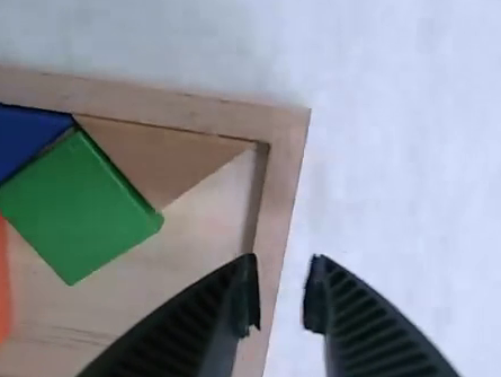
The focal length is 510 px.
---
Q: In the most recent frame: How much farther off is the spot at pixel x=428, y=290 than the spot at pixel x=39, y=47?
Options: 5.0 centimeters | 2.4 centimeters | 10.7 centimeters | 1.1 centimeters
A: 2.4 centimeters
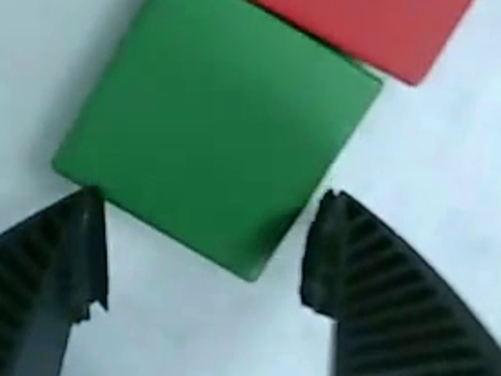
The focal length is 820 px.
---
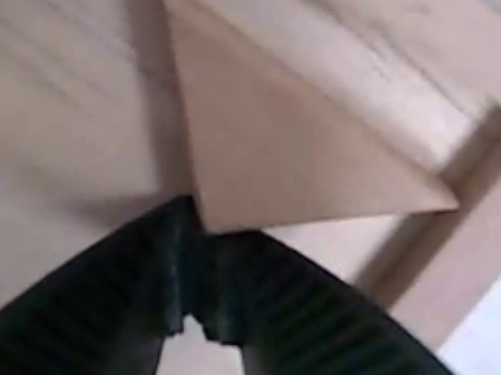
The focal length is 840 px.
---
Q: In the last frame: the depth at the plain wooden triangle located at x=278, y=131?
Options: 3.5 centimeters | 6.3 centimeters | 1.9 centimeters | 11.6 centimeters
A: 11.6 centimeters
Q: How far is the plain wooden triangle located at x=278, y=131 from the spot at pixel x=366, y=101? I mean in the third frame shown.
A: 1.4 centimeters.
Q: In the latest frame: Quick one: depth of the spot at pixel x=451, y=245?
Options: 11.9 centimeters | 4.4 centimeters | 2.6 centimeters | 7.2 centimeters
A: 11.9 centimeters
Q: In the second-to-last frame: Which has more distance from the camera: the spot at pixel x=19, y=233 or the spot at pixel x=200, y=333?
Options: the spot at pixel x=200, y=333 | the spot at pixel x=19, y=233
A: the spot at pixel x=200, y=333
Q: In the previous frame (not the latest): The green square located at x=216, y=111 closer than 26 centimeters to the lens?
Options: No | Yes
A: Yes
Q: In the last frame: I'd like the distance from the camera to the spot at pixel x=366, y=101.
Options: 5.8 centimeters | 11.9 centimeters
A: 11.9 centimeters
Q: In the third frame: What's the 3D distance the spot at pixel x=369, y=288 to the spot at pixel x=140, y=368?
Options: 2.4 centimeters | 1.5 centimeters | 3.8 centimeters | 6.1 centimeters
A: 3.8 centimeters
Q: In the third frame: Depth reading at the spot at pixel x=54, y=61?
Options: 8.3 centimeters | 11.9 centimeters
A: 11.9 centimeters
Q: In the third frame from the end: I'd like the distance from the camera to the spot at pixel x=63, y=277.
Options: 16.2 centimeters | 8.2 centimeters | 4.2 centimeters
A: 16.2 centimeters
